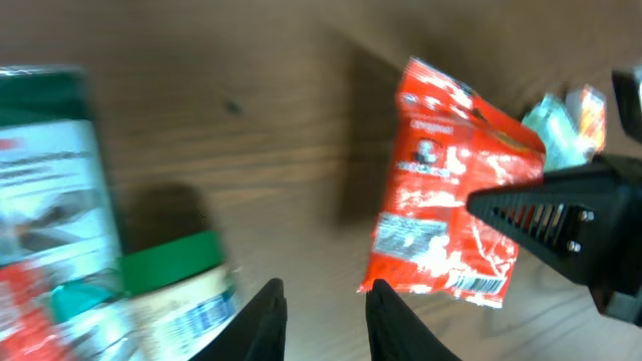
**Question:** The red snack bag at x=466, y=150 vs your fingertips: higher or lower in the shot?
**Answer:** In the shot, the red snack bag at x=466, y=150 appears higher than the fingertips.

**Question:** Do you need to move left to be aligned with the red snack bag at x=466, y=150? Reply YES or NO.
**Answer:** NO

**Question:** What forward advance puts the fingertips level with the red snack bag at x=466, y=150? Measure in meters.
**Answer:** 0.134 meters from the fingertips.

